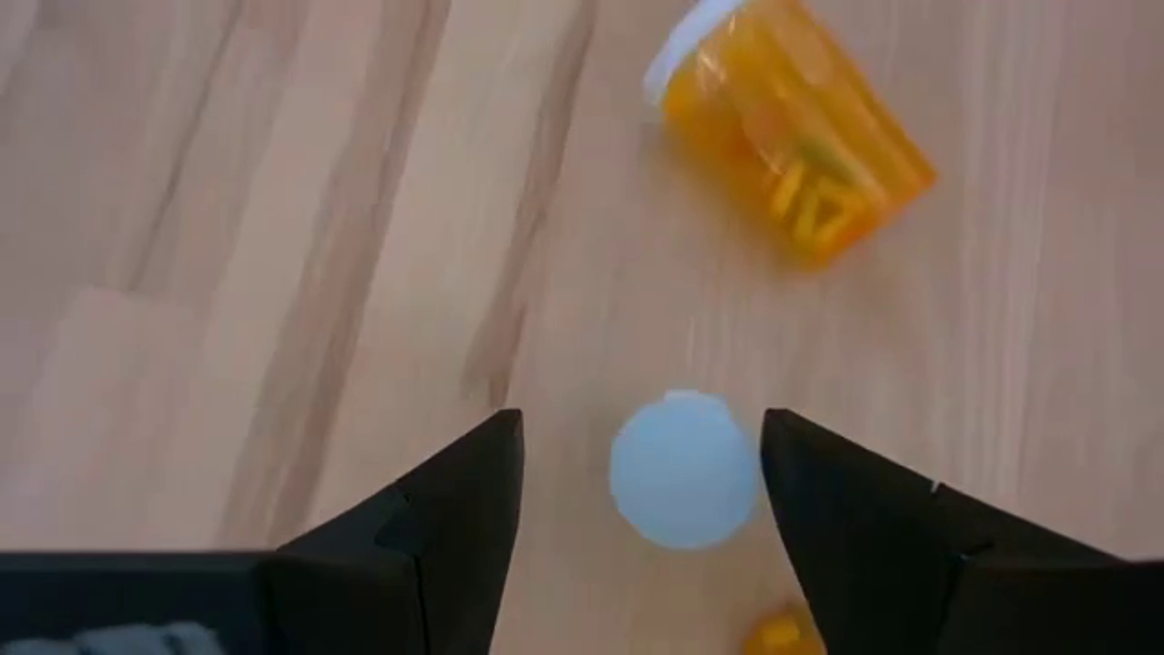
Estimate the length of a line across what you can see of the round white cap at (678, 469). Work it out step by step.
Real size ≈ 2.6 cm
Endpoints: (610, 469), (757, 469)
Size in the image = 757 - 610 = 147 px
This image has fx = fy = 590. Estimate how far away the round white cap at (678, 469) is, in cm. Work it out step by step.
Depth = focal length * real size / size in the image = 590 * 2.6 / 147 = 10.4 cm
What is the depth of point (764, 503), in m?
0.157
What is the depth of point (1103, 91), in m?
0.170
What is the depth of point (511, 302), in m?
0.171
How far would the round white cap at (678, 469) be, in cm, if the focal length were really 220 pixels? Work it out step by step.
Depth = focal length * real size / size in the image = 220 * 2.6 / 147 = 3.9 cm
